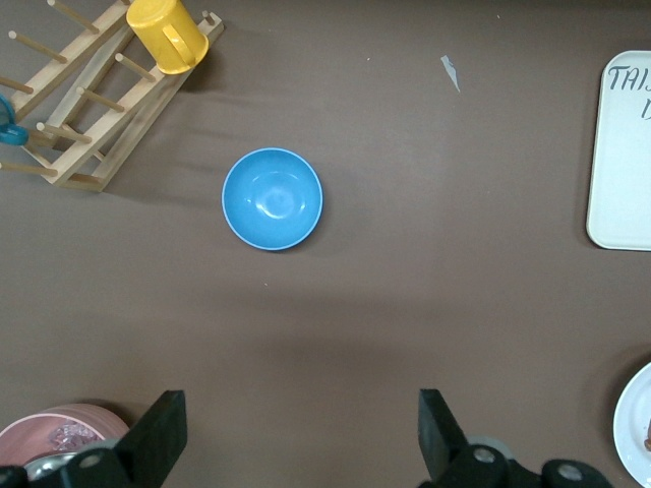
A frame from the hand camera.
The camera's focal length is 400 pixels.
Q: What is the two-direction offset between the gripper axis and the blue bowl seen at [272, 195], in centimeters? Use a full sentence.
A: The in-plane displacement from the gripper axis to the blue bowl seen at [272, 195] amounts to 7 centimetres left and 10 centimetres up.
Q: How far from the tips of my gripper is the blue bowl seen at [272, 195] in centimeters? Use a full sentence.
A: The blue bowl seen at [272, 195] sits 42 centimetres from the gripper's fingertips.
